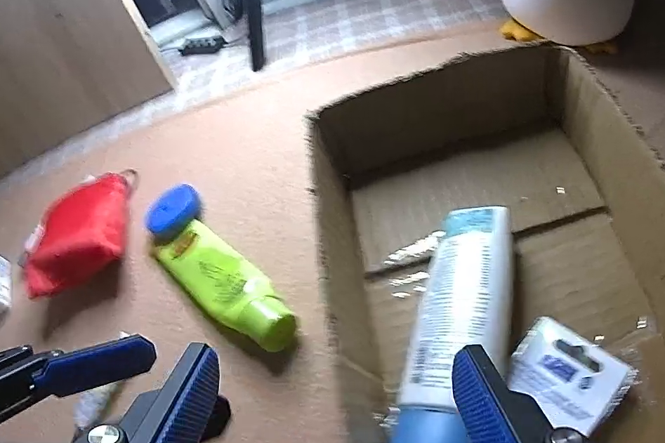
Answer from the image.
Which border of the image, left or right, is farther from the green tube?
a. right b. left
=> a
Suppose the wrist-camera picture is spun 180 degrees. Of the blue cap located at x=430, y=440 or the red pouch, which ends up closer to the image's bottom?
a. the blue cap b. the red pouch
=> b
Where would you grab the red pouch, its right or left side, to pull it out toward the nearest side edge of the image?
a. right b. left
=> b
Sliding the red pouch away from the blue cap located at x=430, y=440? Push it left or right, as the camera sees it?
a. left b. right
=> a
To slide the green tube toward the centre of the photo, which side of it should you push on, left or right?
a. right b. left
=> b
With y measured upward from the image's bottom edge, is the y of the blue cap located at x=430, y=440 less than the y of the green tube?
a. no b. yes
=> b
